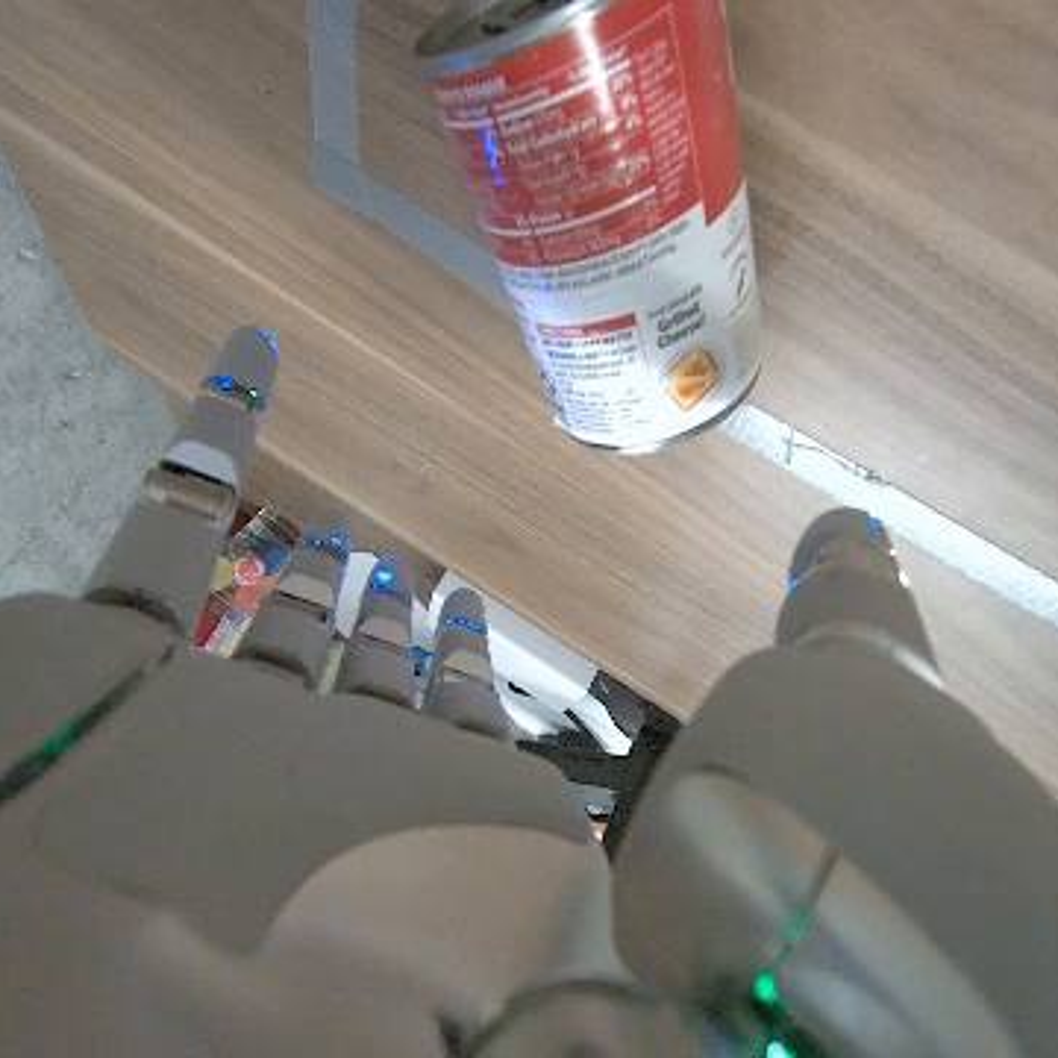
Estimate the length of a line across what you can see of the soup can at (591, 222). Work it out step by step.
Real size ≈ 6.2 cm
Edge pixels: (488, 235), (747, 203)
Apparent size = √((747 - 488)² + (235 - 203)²) = 261 px
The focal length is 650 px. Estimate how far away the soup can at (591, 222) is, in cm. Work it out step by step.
Distance from the camera = focal length · real size / apparent size = 650 · 6.2 / 261 = 15.4 cm
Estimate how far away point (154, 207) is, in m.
0.334
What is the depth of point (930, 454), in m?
0.219
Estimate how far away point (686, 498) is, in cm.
29.2
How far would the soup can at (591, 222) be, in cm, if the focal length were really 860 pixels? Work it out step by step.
Distance from the camera = focal length · real size / apparent size = 860 · 6.2 / 261 = 20.4 cm
